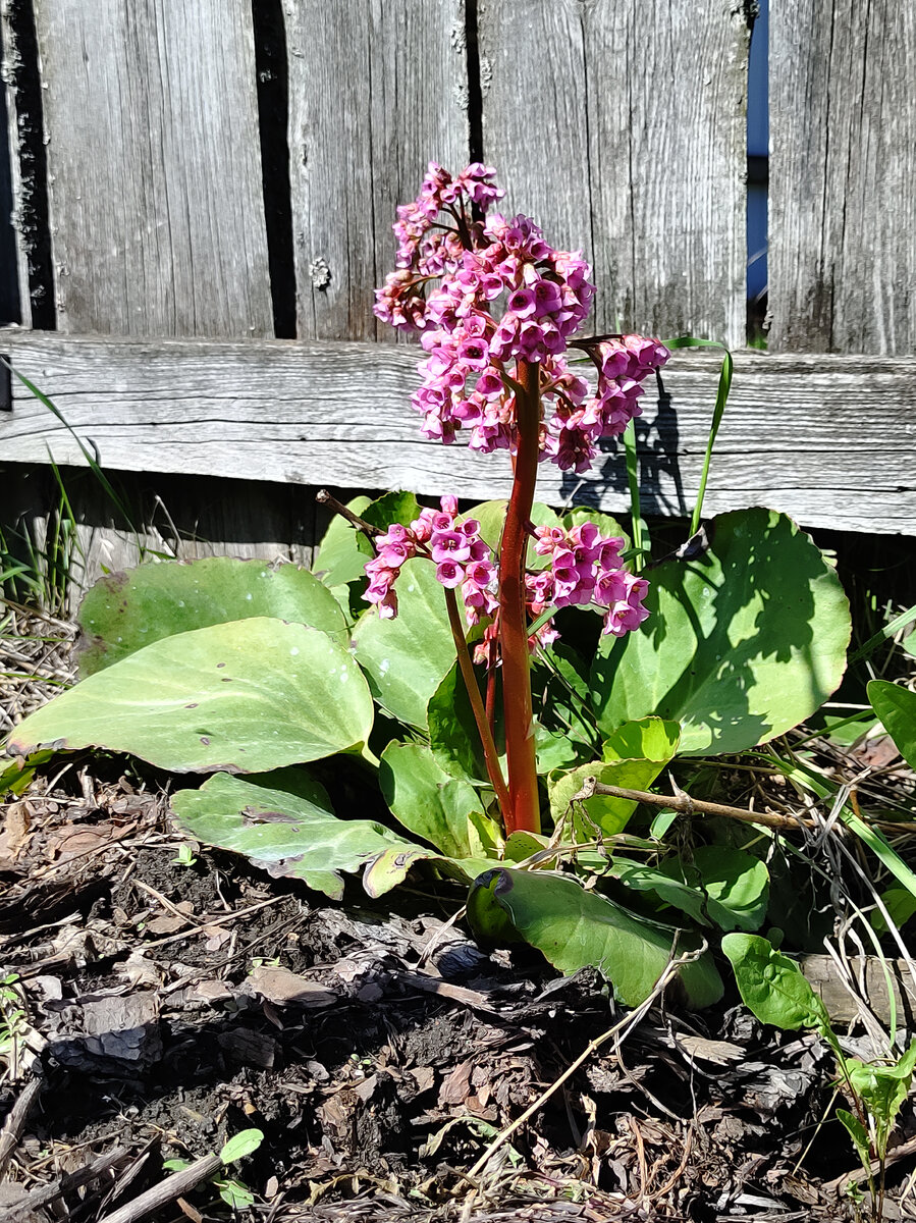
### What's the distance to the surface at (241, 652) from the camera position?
Roughly 88.4 cm.

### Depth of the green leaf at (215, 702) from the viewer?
Roughly 85.8 cm.

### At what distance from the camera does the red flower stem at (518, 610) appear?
Roughly 76.0 cm.

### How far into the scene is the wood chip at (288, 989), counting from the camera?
Roughly 72.4 cm.

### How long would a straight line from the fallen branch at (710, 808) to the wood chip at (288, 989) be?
Roughly 21.6 cm.

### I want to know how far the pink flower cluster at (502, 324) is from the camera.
Roughly 69.4 cm.

